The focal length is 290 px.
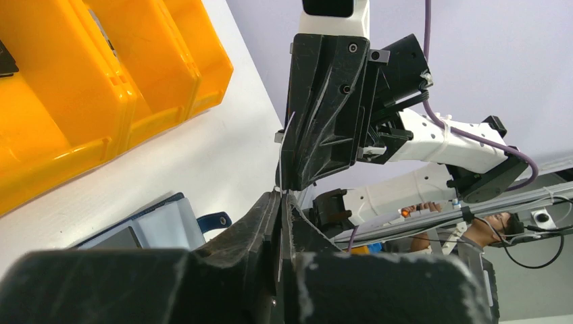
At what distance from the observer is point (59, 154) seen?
0.214 m

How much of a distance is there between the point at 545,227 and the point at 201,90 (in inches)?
33.96

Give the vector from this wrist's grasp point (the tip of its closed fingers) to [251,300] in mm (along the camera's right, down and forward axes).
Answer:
(-3, 9, -95)

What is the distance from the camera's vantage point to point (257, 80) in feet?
2.490

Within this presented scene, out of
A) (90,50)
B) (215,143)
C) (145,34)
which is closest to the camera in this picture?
(90,50)

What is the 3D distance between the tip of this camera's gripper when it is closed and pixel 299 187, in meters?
0.031

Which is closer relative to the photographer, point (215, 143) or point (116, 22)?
point (116, 22)

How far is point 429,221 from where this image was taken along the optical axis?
85.5cm

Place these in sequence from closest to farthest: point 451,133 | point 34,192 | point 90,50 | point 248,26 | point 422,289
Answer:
point 422,289
point 34,192
point 90,50
point 451,133
point 248,26

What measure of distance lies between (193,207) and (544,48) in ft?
2.753

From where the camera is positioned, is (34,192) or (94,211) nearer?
(34,192)

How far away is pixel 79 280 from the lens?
0.102 ft

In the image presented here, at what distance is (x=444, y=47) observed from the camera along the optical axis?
713 millimetres

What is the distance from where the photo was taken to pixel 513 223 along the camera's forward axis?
77.6 centimetres

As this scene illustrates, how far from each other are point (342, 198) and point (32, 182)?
477mm

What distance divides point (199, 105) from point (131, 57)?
9.8 cm

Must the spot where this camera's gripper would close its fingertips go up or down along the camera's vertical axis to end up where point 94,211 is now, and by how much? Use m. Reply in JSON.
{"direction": "down", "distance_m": 0.026}

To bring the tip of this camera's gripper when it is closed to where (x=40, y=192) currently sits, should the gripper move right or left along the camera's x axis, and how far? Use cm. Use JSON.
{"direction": "left", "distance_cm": 17.5}

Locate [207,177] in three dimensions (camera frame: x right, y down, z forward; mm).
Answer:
(-125, 19, 443)

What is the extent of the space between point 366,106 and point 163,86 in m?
0.248

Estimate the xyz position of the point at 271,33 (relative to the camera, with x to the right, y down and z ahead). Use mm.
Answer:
(-50, -352, 777)

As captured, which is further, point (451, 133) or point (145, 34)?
point (451, 133)

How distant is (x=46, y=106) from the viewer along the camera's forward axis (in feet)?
0.827

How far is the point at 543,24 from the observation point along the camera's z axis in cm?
65.5

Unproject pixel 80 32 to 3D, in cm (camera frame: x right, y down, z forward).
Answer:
(-16.2, -10.3, 22.4)

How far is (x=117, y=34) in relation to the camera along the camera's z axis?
33.9 cm

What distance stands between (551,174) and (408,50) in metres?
0.820
